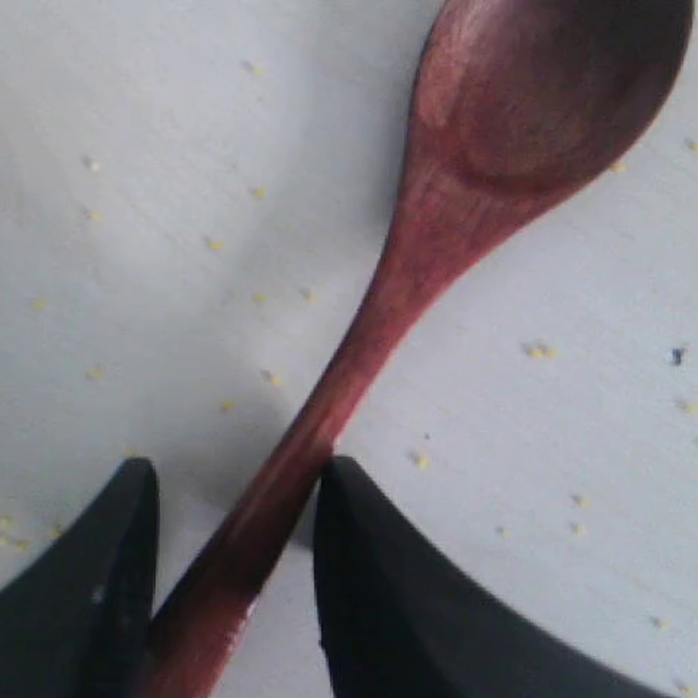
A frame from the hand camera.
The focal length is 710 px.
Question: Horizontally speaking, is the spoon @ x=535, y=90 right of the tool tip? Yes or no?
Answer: Yes.

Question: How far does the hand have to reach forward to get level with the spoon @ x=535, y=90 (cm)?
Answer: ~1.8 centimeters.

